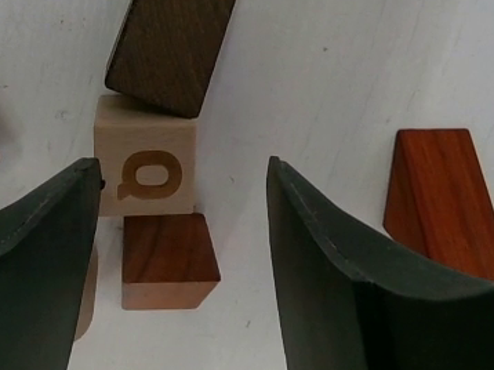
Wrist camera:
**Question:** Give me the side offset to the tan block at [144, 148], measured from the fingertips. Report lengths in centimetres. Format: JSON Use signs: + is left.
**Answer:** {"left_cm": 1.2}

**Question:** I need the approach-axis distance from the fingertips to the tan block at [144, 148]. Report lengths in centimetres. Format: JSON
**Answer:** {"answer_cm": 1.0}

